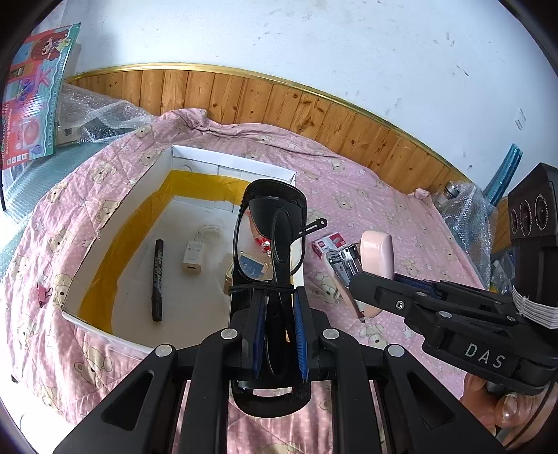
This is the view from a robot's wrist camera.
Operator: Where in the image can you see a white box?
Robot: (129, 208)
Operator: How far off is pixel (419, 141) from whoever took this picture, in centimeters? Answer in a sentence.
Robot: The depth of pixel (419, 141) is 61.3 centimeters.
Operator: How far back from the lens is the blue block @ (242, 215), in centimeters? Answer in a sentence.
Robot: There isn't a blue block in this view.
